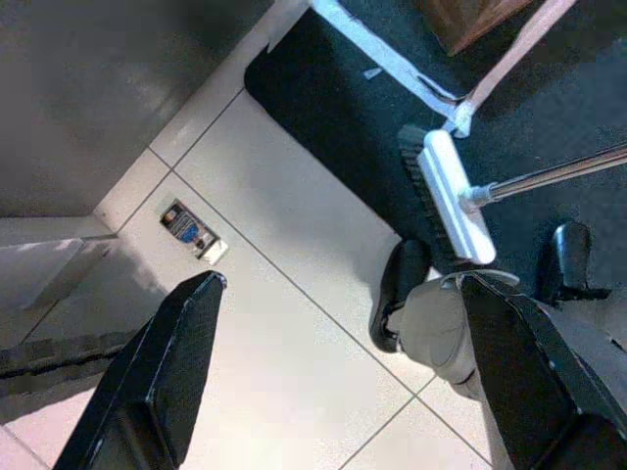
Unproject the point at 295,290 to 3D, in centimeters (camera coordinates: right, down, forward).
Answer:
(-4.6, 9.8, 69.7)

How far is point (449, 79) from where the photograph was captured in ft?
2.18

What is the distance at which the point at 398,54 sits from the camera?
661 mm

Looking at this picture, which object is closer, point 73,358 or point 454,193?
point 73,358

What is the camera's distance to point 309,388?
27.87 inches

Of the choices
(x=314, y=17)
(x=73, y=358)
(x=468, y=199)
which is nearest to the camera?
(x=73, y=358)

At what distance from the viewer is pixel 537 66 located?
0.66 meters

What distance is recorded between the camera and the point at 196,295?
9.2 cm

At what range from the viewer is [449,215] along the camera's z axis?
627mm

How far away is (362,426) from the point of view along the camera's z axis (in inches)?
27.92

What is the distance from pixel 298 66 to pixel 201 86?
17.1cm

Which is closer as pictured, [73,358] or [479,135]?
[73,358]

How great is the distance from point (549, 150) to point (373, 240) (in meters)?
0.33

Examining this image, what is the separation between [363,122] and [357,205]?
14.0 cm

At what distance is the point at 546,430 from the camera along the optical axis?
0.07 m

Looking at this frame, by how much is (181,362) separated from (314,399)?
685 mm

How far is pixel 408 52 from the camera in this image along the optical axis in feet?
2.17

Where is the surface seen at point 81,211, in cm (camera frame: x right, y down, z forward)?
(-40.0, -4.0, 65.4)

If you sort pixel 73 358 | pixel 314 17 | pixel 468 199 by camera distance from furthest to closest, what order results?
pixel 314 17
pixel 468 199
pixel 73 358

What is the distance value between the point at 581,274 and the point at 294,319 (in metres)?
0.48

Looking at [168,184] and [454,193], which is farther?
[168,184]

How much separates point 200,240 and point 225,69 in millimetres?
297

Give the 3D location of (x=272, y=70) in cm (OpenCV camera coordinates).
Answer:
(-8.3, -28.1, 67.3)
